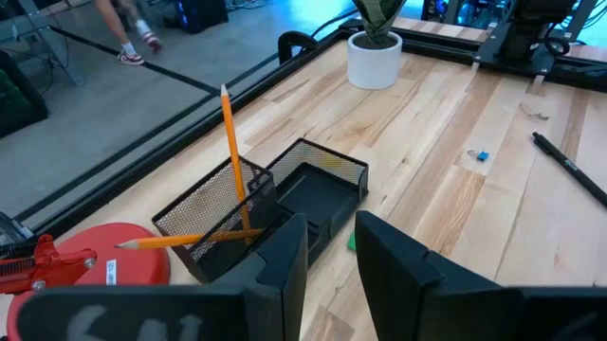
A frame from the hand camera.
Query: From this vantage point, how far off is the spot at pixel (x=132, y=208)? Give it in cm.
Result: 40.8 cm
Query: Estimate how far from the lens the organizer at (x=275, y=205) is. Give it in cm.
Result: 32.5 cm
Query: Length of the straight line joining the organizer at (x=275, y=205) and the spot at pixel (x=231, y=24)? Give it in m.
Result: 3.372 m
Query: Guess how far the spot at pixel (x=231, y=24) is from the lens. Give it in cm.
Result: 320.1 cm
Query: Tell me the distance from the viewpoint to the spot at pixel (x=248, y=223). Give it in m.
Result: 0.296 m
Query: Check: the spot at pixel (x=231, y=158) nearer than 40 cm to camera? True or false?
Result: True
